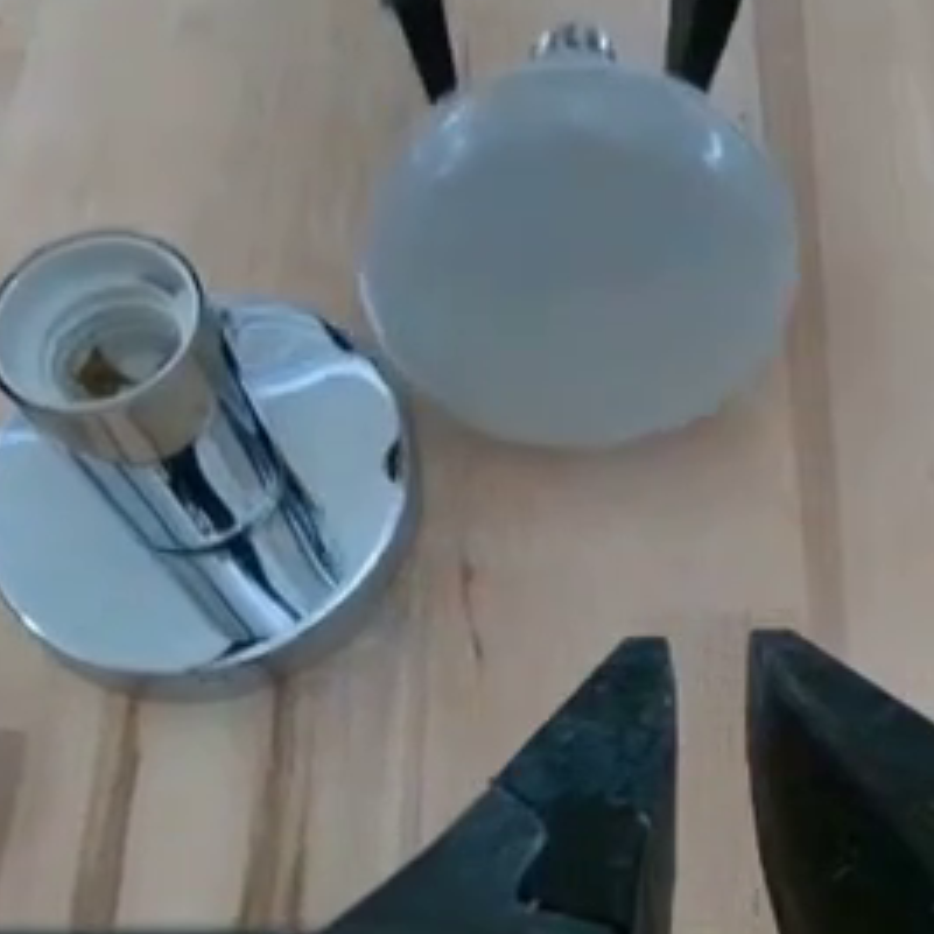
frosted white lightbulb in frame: YES
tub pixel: Not in this picture
